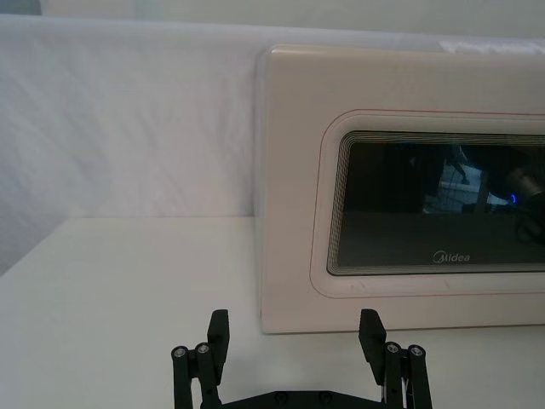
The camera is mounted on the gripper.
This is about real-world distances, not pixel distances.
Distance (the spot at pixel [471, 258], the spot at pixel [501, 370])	9.8 cm
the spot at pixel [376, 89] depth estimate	22.3 cm
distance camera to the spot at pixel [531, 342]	32.2 cm
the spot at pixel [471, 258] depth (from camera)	29.9 cm
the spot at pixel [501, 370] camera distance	28.9 cm
